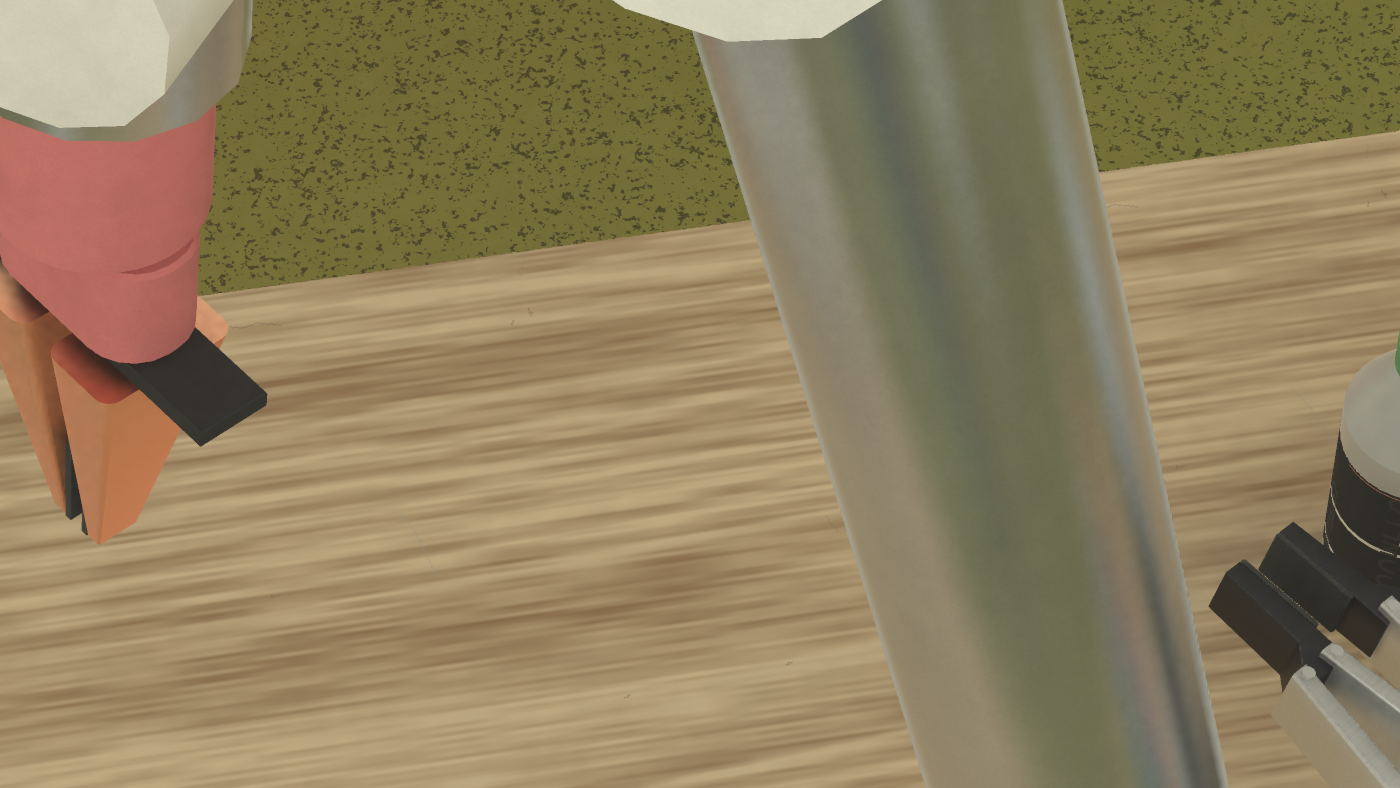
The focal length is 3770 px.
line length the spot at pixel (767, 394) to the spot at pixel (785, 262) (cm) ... 67
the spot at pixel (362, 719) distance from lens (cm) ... 139
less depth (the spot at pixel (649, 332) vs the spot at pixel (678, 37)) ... spot at pixel (649, 332)
